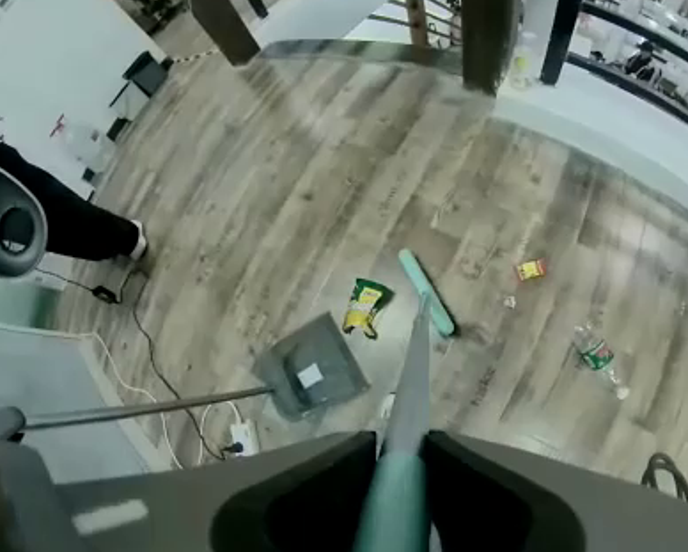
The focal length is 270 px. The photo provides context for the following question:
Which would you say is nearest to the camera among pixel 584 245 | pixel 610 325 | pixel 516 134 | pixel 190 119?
pixel 610 325

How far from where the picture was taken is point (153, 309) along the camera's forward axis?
1.171 m

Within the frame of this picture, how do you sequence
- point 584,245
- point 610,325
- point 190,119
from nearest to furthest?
point 610,325
point 584,245
point 190,119

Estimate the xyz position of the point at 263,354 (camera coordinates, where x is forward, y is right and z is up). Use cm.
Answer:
(88.3, -27.5, -25.4)

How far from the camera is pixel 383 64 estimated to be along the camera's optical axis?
3.528ft

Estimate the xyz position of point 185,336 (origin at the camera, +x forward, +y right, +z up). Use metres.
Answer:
(1.045, -0.653, -0.229)

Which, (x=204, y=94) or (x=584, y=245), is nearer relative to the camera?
(x=584, y=245)

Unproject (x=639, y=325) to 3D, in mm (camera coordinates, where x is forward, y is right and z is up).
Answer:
(471, 827, -122)

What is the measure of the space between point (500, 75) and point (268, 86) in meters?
1.142

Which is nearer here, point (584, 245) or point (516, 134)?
point (584, 245)

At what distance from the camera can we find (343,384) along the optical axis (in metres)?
0.756

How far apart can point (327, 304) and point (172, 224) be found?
0.958 metres

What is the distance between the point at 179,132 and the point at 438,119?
1546mm

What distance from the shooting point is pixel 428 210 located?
2.633 ft

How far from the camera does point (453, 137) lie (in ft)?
2.771

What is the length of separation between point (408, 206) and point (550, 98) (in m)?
0.628

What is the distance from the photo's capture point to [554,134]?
2.299 ft

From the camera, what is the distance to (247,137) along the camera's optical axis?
1230 mm

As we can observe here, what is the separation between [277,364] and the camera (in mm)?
853

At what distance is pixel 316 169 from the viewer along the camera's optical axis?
3.306 feet

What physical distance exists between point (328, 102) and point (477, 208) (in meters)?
0.814

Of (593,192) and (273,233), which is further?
(273,233)

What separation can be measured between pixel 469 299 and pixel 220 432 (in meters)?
0.968
